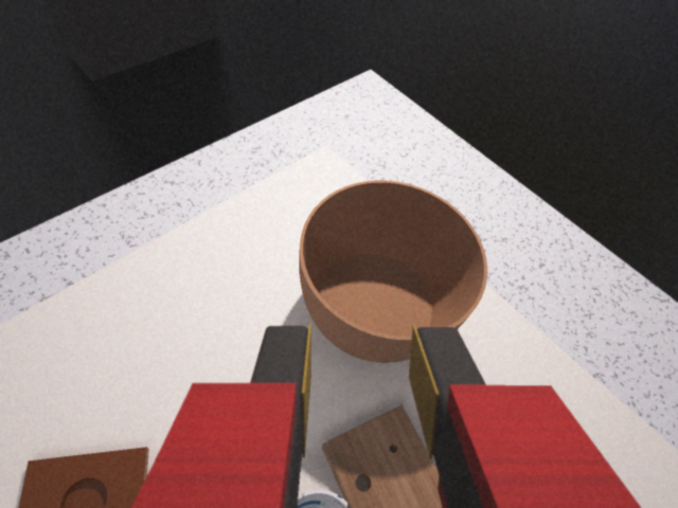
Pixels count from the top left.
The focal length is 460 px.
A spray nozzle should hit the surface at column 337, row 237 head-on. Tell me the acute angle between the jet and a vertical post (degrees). 75°
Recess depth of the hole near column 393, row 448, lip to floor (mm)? 7 millimetres
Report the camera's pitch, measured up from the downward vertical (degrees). 34°
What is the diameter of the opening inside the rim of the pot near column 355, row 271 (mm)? 145 millimetres
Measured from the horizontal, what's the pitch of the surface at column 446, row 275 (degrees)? 75°
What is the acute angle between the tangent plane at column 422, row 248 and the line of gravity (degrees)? 16°
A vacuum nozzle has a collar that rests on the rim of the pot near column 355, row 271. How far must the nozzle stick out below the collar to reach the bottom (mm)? 89 millimetres
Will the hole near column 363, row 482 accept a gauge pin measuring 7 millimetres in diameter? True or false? true
